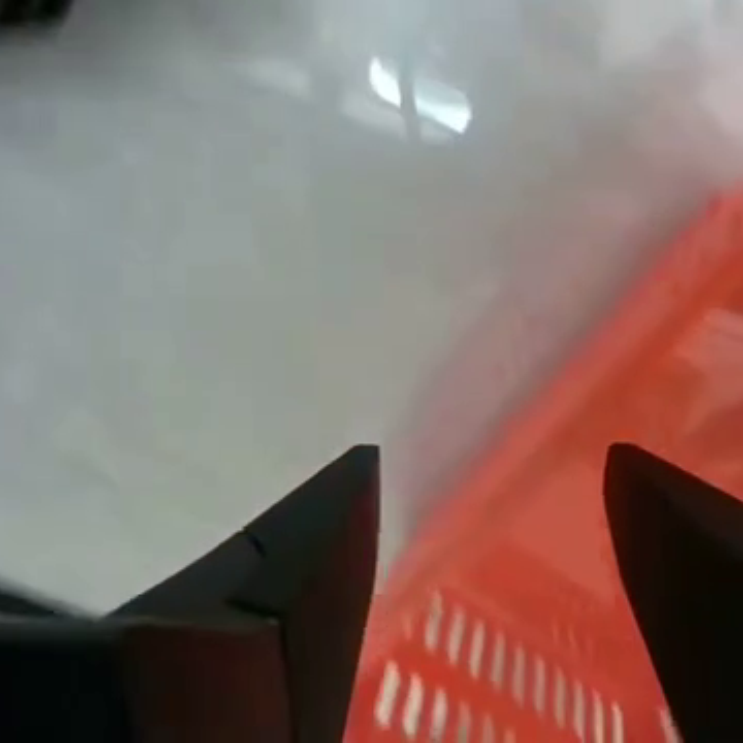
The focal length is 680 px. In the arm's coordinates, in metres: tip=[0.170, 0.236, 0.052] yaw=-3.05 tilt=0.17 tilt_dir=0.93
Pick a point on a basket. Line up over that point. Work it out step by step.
Basket: at (504, 618)
Where the gripper would land: (518, 332)
Gap right in the picture ≈ 0.000 m
Gap up in the picture ≈ -0.093 m
Picture right, in the arm's axes = (cos(yaw), sin(yaw)) = (cos(-3.05), sin(-3.05)) = (-0.996, -0.091)
Picture up, in the arm's axes = (-sin(yaw), cos(yaw)) = (0.091, -0.996)
Move = gap right × picture right + gap up × picture up = 0.000 × (-0.996, -0.091) + (-0.093) × (0.091, -0.996) = (-0.008, 0.093) m
New position = tip + move = (0.170, 0.236) + (-0.008, 0.093) = (0.162, 0.329) m
Length of the move = √((-0.008)² + 0.093²) = 0.093 m
Lined up before the move (within 0.02 m)? 0.093 ≥ 0.02, so no
